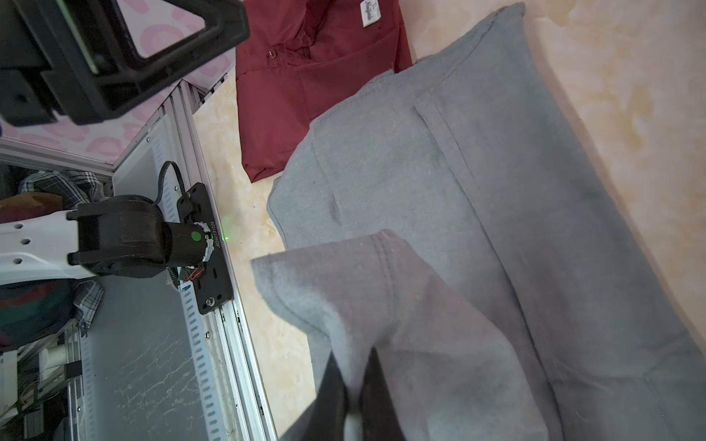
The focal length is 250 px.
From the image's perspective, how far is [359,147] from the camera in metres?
0.271

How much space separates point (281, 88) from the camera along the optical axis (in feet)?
1.088

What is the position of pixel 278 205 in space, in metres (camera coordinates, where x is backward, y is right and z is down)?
(-0.328, -0.096, -0.020)

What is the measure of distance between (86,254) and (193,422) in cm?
28.8

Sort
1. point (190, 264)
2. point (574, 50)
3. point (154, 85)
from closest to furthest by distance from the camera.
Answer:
point (154, 85) → point (574, 50) → point (190, 264)

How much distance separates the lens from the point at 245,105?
35.3 centimetres

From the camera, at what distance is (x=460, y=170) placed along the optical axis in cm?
24.6

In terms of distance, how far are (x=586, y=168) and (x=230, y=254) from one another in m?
0.434

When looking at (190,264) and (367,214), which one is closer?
(367,214)

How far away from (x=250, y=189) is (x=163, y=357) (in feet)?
1.052

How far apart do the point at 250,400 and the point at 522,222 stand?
1.290 feet

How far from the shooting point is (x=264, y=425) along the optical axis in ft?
1.078

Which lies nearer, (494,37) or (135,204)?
(494,37)

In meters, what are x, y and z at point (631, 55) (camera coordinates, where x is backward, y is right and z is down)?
(-0.207, 0.235, -0.131)

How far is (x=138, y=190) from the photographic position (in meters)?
0.516

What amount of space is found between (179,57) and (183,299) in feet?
1.361

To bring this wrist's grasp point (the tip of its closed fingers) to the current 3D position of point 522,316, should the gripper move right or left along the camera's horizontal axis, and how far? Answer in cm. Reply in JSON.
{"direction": "right", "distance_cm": 15.2}

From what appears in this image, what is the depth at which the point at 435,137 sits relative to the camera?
0.249m

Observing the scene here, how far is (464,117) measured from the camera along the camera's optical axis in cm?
24.8

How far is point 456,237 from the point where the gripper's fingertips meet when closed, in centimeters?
19.1

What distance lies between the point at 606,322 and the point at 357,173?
247 millimetres

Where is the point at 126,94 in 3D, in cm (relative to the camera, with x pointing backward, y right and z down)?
(-10.8, -9.9, -5.2)

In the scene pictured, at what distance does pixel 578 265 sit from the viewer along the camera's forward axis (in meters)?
0.204

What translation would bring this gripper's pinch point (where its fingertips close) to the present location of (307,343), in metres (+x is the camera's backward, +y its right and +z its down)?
(-0.217, -0.053, 0.093)

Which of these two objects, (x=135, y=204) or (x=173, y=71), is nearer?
(x=173, y=71)

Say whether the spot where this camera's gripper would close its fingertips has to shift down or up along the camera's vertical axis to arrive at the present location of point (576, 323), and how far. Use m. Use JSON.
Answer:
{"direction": "down", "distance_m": 0.027}

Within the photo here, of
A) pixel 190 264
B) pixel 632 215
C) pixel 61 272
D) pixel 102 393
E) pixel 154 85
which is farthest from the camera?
pixel 102 393
